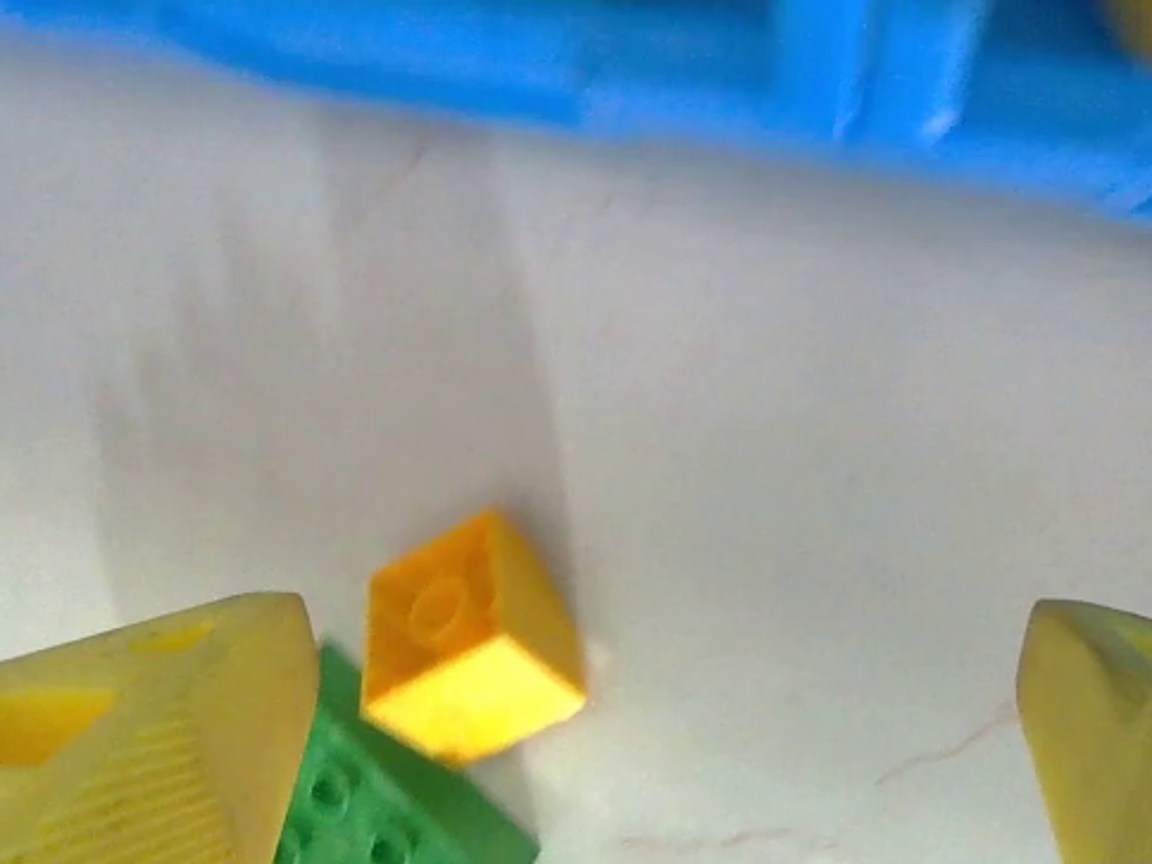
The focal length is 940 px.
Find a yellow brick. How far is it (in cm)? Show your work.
Position in the image: (474, 650)
Edges: (362, 702), (558, 598)
Size in pixels = √((558 - 362)² + (702 - 598)²) = 222 px
True size ≈ 4.1 cm
Depth = focal length × true size / size in pixels = 940 × 4.1 / 222 = 17.4 cm
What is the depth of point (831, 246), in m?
0.186
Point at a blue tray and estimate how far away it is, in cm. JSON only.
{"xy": [908, 22], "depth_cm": 11.3}
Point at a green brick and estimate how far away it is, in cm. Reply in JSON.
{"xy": [379, 812], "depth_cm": 17.8}
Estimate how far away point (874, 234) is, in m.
0.184
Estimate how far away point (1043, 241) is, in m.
0.179
